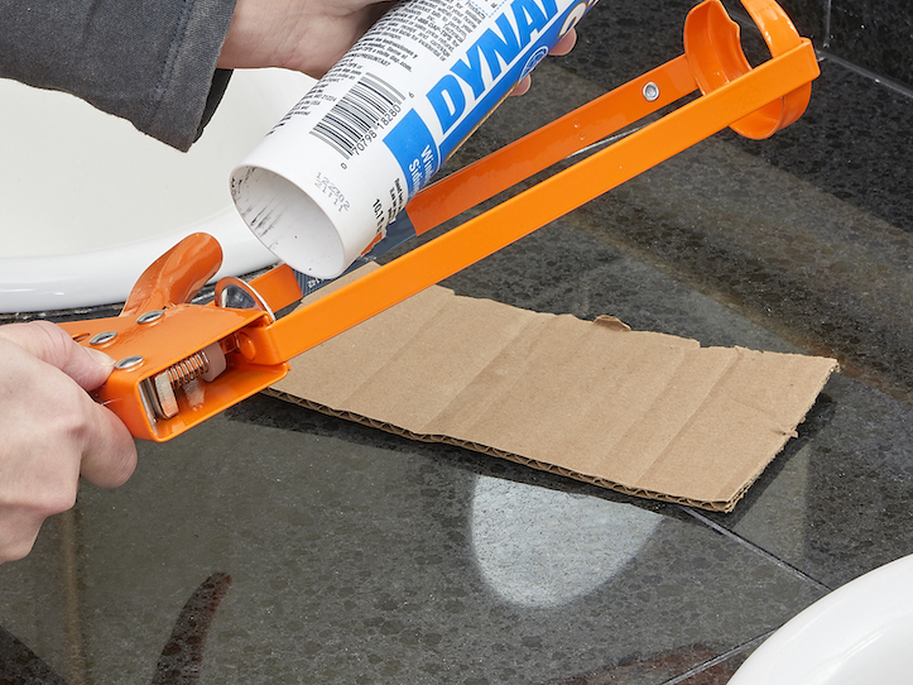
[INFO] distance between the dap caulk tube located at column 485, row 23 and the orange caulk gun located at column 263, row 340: 13.9 centimetres.
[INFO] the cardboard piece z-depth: 97.6 centimetres.
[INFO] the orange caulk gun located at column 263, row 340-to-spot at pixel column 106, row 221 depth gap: 48.2 centimetres.
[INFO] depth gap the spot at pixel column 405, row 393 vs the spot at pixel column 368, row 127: 15.4 centimetres.
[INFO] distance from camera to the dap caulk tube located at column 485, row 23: 86.2 centimetres.
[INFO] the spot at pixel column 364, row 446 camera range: 97.2 centimetres.
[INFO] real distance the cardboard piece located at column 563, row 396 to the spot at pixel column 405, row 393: 6.4 centimetres.
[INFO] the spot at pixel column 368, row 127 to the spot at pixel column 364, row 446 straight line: 19.1 centimetres.
